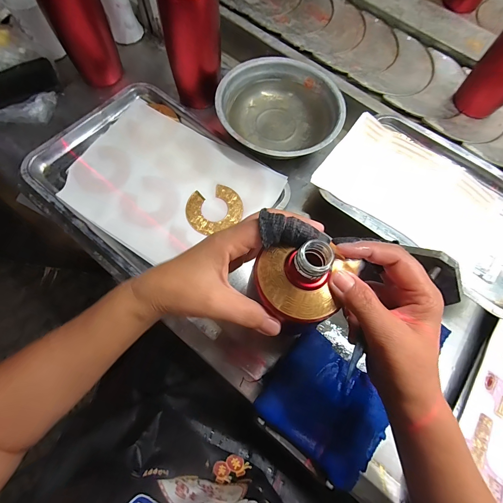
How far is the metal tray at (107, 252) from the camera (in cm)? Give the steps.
Edge pixels: (182, 106), (66, 234)
True size ≈ 26.4 cm
Size in pixels = √((182 - 66)² + (234 - 106)²) = 173 px
Focal length ≈ 280 px
Depth = focal length × true size / size in pixels = 280 × 26.4 / 173 = 42.7 cm
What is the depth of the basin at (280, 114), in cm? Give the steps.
Edge pixels: (214, 107), (345, 107)
True size ≈ 21.4 cm
Size in pixels = 345 - 214 = 131 px
Depth = focal length × true size / size in pixels = 280 × 21.4 / 131 = 45.7 cm
